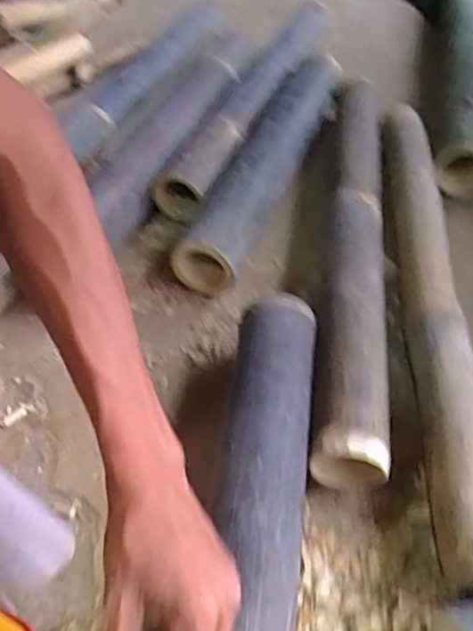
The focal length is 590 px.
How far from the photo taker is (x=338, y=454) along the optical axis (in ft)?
1.57

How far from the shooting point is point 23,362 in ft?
2.11

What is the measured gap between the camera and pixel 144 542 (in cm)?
30.4

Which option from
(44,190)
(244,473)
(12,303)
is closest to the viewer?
(44,190)

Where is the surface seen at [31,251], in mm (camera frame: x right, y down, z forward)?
(-115, -36, 331)

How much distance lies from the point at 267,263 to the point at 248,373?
245 millimetres

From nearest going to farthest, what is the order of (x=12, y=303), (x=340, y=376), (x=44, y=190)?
1. (x=44, y=190)
2. (x=340, y=376)
3. (x=12, y=303)

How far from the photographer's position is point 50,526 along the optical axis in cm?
26.3

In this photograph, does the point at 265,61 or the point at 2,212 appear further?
the point at 265,61

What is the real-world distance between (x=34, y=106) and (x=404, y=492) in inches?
16.30

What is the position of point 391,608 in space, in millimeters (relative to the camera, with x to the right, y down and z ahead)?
(120, 227, 448)

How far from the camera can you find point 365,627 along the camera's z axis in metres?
0.43

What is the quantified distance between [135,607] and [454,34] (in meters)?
1.34

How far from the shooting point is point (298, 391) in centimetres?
51.1

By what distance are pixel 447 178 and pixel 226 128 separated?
0.31 m

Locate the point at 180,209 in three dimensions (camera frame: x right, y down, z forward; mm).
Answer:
(-75, -139, 794)

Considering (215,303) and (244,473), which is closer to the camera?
(244,473)

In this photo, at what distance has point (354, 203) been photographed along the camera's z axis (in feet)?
2.29

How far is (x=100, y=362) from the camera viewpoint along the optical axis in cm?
33.1

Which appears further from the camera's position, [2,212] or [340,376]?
[340,376]

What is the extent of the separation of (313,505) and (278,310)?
0.603 ft

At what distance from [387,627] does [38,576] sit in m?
0.29

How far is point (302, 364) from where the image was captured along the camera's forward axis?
53.6cm
